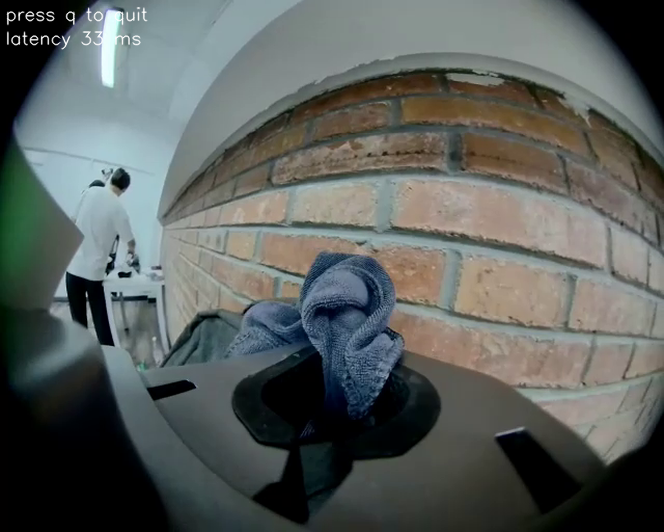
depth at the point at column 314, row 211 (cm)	17.1
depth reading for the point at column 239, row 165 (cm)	28.0
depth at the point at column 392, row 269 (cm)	13.0
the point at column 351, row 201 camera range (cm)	15.0
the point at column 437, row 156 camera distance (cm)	11.1
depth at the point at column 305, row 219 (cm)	17.7
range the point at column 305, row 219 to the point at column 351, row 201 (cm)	5.9
